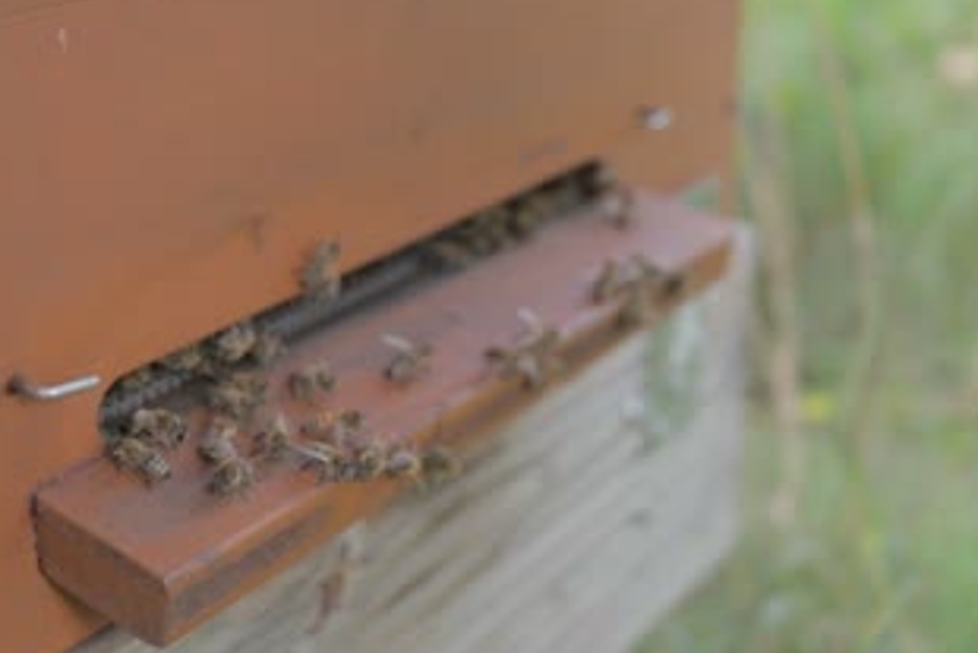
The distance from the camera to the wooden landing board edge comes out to 22.5 inches.
